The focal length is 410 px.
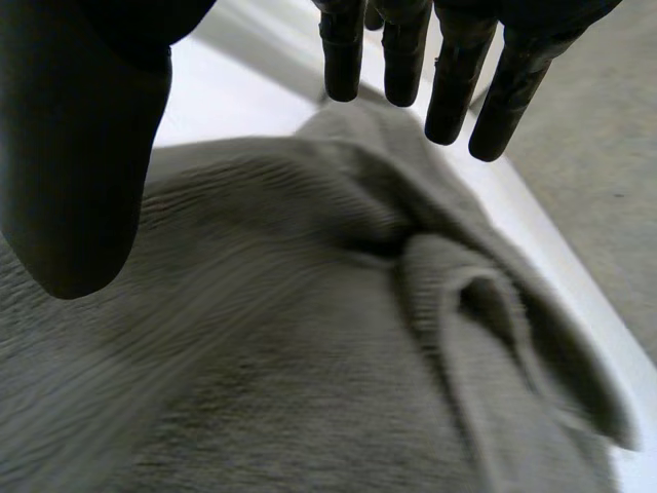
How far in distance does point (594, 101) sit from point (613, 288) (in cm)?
31.8

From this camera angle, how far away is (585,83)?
27.30 inches

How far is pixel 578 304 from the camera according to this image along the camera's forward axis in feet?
1.732

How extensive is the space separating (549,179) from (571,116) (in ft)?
0.378

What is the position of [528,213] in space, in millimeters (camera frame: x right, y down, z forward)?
(337, -50, 667)

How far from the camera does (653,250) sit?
1.856ft

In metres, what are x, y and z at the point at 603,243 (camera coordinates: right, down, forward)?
(0.429, 0.001, 0.618)

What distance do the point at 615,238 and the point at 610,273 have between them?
0.176 ft

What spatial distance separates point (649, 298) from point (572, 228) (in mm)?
150

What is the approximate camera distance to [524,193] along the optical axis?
705 mm

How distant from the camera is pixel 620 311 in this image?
0.581 meters

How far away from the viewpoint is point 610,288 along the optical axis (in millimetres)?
598

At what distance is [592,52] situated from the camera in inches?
27.40

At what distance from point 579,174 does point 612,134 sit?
2.95 inches

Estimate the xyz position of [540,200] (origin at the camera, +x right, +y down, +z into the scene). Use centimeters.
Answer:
(38.0, -7.5, 70.9)

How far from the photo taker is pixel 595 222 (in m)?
0.632

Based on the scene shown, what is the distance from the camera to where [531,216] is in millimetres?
664

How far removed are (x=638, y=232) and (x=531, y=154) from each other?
9.09 inches
